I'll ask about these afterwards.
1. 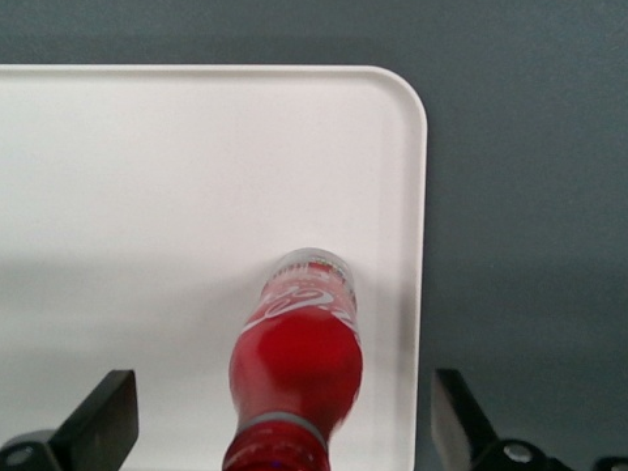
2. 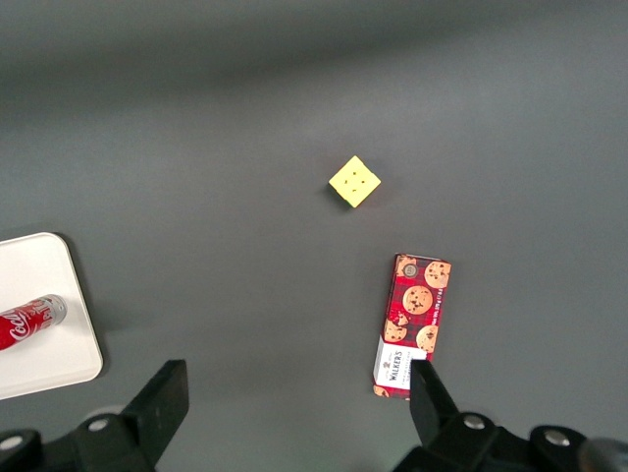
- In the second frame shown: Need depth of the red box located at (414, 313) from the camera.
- Roughly 610 mm from the viewpoint.
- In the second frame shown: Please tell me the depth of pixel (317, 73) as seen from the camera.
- Somewhere near 602 mm.
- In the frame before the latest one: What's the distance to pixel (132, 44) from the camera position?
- About 285 mm from the camera.
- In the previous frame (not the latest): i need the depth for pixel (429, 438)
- About 324 mm from the camera.
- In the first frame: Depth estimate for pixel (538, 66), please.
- It's about 283 mm away.
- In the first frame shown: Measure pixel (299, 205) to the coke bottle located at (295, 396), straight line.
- It's about 148 mm.
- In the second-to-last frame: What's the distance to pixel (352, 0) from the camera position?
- The depth is 279 mm.
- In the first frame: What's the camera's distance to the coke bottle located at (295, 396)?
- About 166 mm from the camera.
